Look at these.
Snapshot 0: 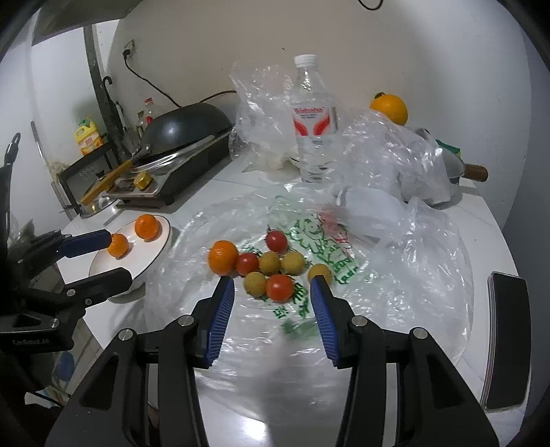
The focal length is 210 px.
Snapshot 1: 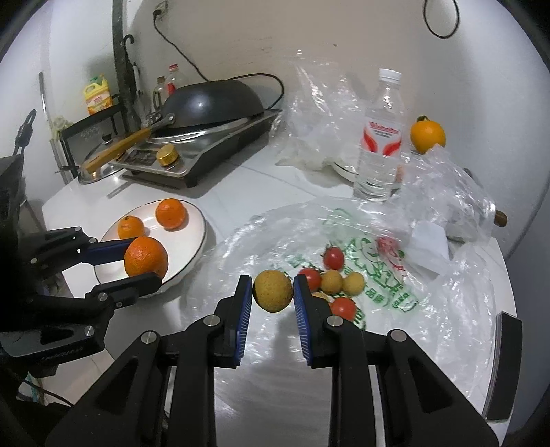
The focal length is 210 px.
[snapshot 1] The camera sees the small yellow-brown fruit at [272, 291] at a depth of 11 cm.
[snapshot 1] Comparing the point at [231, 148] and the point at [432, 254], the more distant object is the point at [231, 148].
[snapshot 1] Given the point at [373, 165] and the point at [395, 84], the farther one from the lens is the point at [373, 165].
